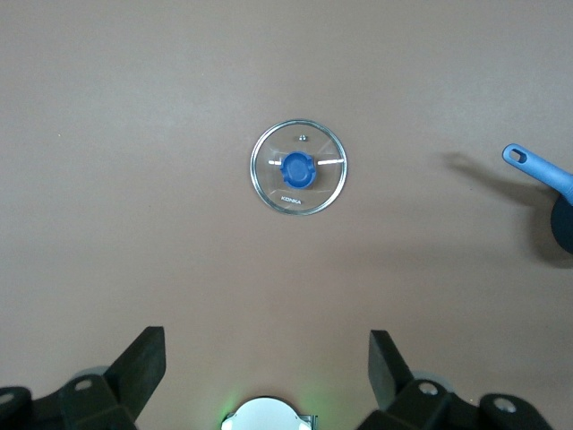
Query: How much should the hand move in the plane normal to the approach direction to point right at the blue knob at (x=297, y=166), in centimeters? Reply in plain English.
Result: To line the gripper up with the blue knob at (x=297, y=166) in its own frame, it should move 2.3cm right and 11.3cm up.
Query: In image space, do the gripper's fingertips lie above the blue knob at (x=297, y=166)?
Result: No.
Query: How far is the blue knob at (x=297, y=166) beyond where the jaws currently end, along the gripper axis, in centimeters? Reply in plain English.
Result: Along the gripper's pointing direction, the blue knob at (x=297, y=166) lies ahead of the fingertips by 42.3cm.
